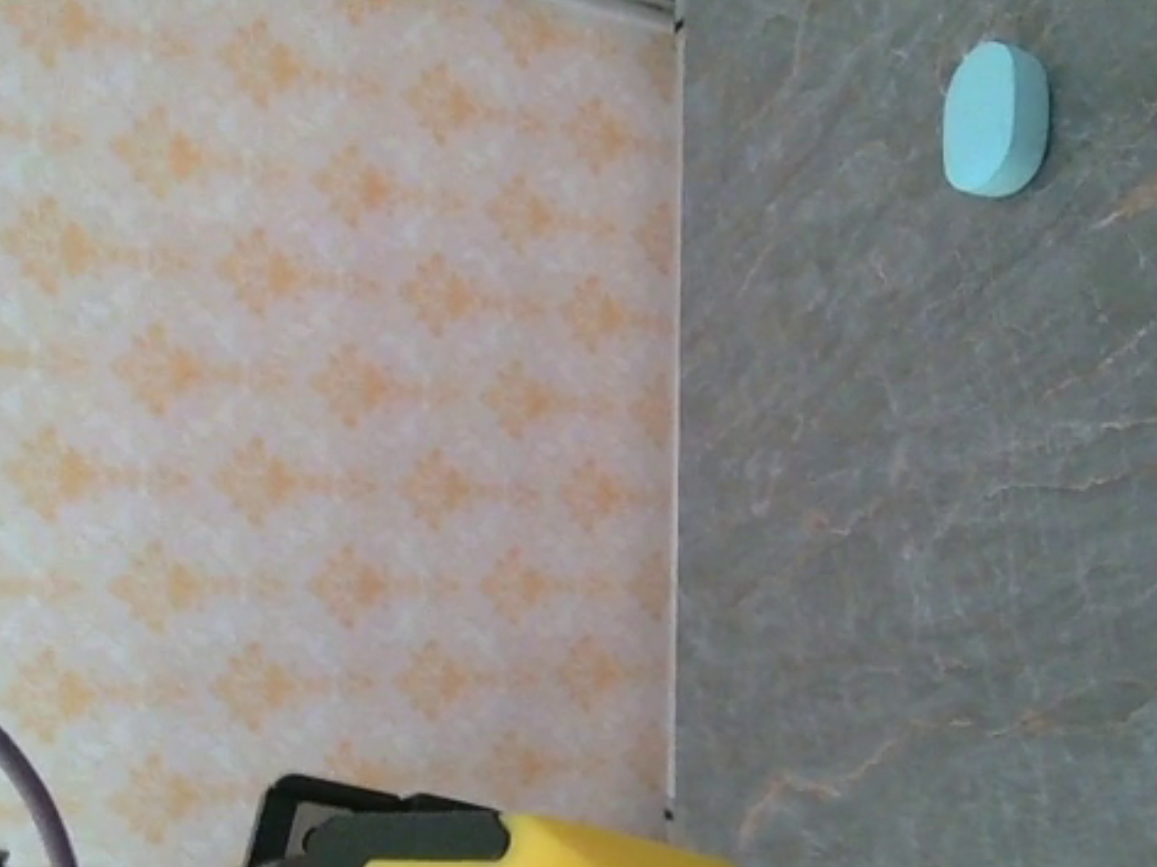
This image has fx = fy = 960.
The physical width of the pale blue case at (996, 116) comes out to 1.7 inches.
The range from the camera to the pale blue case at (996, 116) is 15.2 inches.
